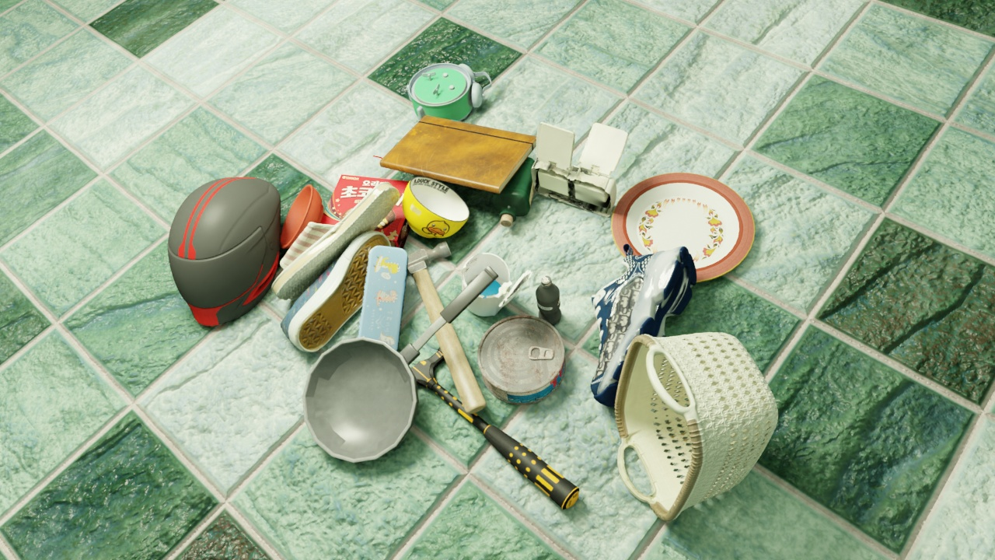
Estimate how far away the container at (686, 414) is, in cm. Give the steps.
Edge pixels: (675, 335), (674, 518)
Actual size parallel to the image plane ~ 23.0 cm
Size in the image = sqrt((675 - 674)**2 + (518 - 335)**2) = 183 px
Focal length ~ 710 px
Distance = focal length * actual size / size in the image = 710 * 23.0 / 183 = 89.2 cm
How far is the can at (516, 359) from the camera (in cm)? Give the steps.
Edge pixels: (520, 315), (520, 403)
Actual size parallel to the image plane ~ 13.3 cm
Size in the image = 403 - 315 = 88 px
Distance = focal length * actual size / size in the image = 710 * 13.3 / 88 = 107.3 cm
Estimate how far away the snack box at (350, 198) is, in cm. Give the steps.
Edge pixels: (321, 221), (406, 221)
Actual size parallel to the image plane ~ 15.1 cm
Size in the image = 406 - 321 = 85 px
Distance = focal length * actual size / size in the image = 710 * 15.1 / 85 = 126.1 cm
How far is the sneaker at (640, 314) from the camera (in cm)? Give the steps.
Edge pixels: (685, 247), (594, 396)
Actual size parallel to the image plane ~ 26.2 cm
Size in the image = sqrt((685 - 594)**2 + (396 - 247)**2) = 175 px
Distance = focal length * actual size / size in the image = 710 * 26.2 / 175 = 106.3 cm
